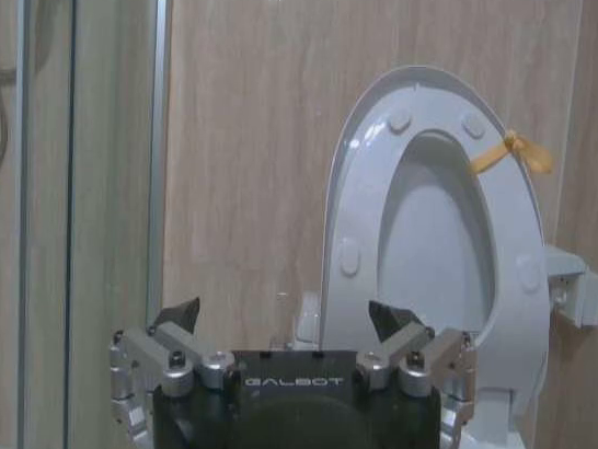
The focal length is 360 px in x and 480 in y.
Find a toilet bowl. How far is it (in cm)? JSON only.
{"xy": [433, 238], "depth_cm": 68.9}
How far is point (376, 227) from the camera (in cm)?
61.9
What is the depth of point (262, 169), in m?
0.991
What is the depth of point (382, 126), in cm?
64.6
